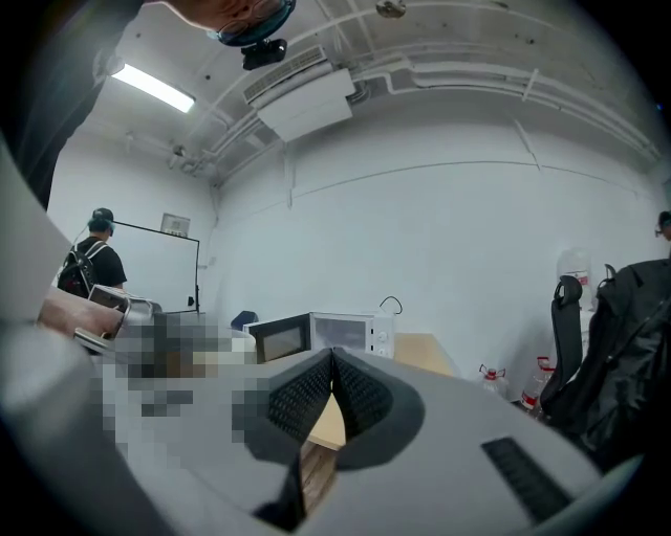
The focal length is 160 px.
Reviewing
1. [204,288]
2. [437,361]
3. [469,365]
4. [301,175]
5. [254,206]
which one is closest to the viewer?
[437,361]

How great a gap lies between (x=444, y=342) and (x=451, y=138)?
1.73 m

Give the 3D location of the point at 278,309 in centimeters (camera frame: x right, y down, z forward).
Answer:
(-59.3, 42.7, 156.2)

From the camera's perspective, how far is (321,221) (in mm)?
1433

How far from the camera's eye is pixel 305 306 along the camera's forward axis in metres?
1.43

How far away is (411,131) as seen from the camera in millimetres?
1138

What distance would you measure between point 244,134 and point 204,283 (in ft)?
7.66

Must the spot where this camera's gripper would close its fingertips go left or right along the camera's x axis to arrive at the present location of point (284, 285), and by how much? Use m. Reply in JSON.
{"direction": "left", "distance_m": 0.506}

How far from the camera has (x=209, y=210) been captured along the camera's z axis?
2183 millimetres

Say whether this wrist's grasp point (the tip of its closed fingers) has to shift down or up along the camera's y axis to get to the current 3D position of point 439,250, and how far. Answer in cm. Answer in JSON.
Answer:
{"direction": "up", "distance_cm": 18.1}

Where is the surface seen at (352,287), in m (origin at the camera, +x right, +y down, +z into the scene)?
(0.139, 0.155, 1.266)

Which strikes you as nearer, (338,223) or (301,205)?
(338,223)

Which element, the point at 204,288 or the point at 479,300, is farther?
the point at 204,288

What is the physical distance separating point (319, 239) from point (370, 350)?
3.444 feet

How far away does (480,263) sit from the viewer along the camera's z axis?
2.925 ft

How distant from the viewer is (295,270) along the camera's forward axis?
150.8cm

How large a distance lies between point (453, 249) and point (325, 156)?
152.1cm

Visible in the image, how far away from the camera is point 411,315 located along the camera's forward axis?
3.505 feet

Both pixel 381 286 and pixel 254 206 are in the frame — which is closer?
pixel 381 286

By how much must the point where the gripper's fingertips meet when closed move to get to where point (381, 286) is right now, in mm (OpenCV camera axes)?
(354, 85, 1070)

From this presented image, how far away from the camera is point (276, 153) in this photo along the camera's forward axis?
1828 mm

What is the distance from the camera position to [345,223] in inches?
52.51

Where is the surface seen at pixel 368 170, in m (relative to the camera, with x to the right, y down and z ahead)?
(0.299, -0.894, 1.288)

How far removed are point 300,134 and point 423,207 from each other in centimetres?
150.5

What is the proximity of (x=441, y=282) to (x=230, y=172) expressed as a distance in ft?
10.39

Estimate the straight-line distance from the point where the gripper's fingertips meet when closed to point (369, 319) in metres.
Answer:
0.59

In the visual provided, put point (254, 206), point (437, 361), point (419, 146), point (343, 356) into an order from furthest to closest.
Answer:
point (254, 206) → point (419, 146) → point (437, 361) → point (343, 356)
